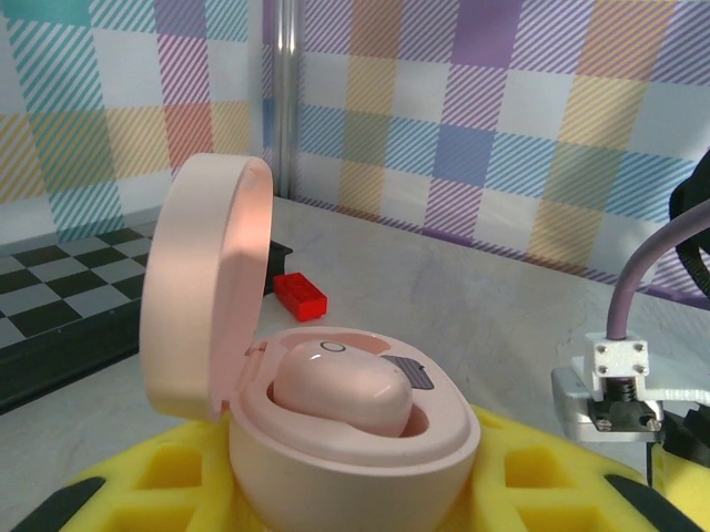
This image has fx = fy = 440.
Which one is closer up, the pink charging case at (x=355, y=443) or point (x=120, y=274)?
the pink charging case at (x=355, y=443)
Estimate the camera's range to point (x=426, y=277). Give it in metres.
0.556m
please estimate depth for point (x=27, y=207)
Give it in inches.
18.8in
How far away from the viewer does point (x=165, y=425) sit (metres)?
0.307m
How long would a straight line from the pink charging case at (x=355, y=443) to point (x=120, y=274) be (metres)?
0.420m
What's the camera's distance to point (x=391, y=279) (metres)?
0.541m
